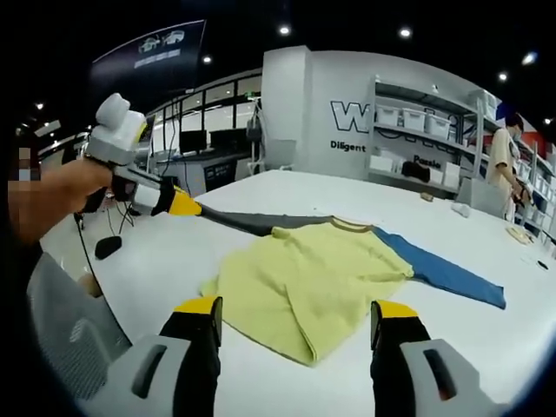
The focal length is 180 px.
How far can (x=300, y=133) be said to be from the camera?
7.663ft

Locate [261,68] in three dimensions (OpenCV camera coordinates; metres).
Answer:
(-0.530, -2.947, 2.678)

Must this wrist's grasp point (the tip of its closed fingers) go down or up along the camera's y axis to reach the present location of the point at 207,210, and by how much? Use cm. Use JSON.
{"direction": "up", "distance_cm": 7.8}

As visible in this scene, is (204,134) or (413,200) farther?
(204,134)

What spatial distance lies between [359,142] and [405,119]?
871 mm

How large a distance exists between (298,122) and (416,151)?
1749 millimetres

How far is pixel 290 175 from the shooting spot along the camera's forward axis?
3.611 ft

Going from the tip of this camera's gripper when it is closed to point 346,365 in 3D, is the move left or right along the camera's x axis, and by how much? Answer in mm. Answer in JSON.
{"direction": "right", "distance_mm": 57}

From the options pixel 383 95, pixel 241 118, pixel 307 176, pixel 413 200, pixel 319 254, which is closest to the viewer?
pixel 319 254

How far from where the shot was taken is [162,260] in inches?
12.56

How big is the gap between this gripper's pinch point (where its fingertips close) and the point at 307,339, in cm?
10.9

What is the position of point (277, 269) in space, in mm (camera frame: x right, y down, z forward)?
(-20, 92, 320)

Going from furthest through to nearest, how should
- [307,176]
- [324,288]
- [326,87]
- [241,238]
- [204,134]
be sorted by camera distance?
[204,134] > [326,87] > [307,176] > [241,238] > [324,288]

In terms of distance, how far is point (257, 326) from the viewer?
21.3 centimetres

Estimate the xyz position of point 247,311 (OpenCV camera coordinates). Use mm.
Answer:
(-60, 134, 235)

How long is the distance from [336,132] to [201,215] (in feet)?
8.062

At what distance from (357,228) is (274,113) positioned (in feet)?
8.089

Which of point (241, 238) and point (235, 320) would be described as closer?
point (235, 320)

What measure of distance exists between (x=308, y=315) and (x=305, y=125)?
2.644 metres

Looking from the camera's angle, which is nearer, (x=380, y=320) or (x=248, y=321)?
(x=380, y=320)

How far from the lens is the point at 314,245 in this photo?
391 millimetres

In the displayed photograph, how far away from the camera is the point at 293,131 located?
2.357 m

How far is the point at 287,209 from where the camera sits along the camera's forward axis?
588 mm

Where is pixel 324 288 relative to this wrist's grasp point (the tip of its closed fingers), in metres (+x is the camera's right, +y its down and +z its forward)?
(0.046, 0.058, 0.148)

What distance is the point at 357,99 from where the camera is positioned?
209.0 cm

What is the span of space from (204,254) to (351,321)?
0.305 meters

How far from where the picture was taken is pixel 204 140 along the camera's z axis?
262.1cm
